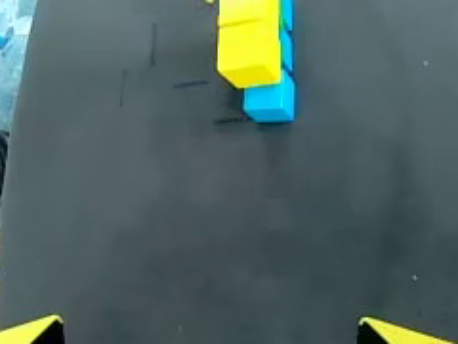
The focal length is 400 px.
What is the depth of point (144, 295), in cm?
33.5
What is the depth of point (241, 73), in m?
0.231
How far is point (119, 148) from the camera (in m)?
0.372
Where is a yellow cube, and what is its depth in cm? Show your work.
Pixel: (250, 48)
Opposite edges: (249, 23), (249, 86)
Size in pixels = 86 - 23 = 63 px
Real size: about 3.8 cm
Depth = focal length * real size / size in pixels = 400 * 3.8 / 63 = 24.1 cm
